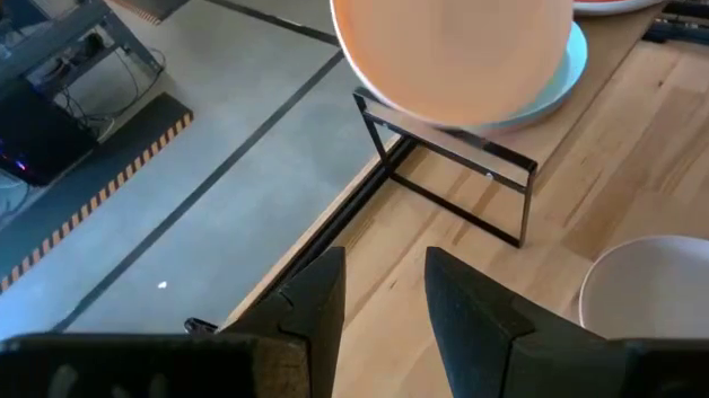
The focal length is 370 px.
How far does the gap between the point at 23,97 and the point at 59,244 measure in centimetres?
88.2

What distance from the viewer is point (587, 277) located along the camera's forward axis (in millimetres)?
382

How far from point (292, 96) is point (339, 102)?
1.043 feet

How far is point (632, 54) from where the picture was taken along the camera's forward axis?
1.754 ft

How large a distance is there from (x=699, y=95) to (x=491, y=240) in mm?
338

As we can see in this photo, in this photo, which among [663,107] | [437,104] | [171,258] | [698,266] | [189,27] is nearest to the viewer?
[437,104]

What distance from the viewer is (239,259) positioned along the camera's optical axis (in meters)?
1.62

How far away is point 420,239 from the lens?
18.83 inches

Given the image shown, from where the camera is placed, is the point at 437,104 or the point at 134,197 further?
the point at 134,197

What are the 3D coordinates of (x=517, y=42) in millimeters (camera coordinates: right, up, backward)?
(130, 125, -289)

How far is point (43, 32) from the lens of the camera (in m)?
2.31

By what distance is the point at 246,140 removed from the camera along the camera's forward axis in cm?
203.7

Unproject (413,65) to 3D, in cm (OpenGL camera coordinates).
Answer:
(4.5, 10.0, -27.4)

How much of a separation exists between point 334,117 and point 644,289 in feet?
5.53

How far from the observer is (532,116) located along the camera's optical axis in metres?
0.33

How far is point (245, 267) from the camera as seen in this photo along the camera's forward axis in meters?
1.59

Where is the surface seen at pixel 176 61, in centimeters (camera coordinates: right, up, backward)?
(-133.4, 103.4, -273.6)

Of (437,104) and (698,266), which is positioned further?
(698,266)

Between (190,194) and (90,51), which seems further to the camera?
(90,51)

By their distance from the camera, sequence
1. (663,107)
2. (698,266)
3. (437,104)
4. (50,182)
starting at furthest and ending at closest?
(50,182)
(663,107)
(698,266)
(437,104)

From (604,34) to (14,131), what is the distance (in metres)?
2.88

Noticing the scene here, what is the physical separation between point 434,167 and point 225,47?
8.478 feet

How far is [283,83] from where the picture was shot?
87.01 inches
